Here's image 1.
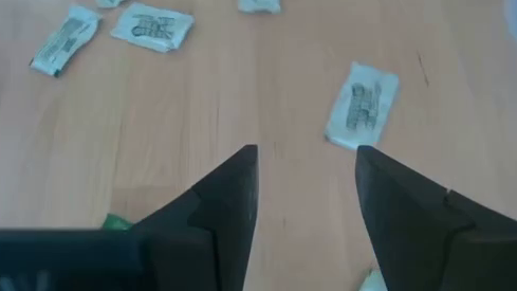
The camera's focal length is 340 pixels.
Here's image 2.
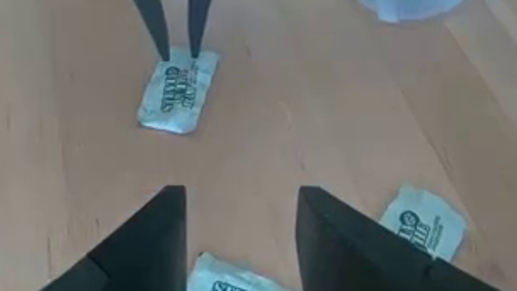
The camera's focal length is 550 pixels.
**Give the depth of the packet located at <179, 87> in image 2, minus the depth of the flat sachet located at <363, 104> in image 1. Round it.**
8 cm

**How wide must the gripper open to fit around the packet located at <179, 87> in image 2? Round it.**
3 cm

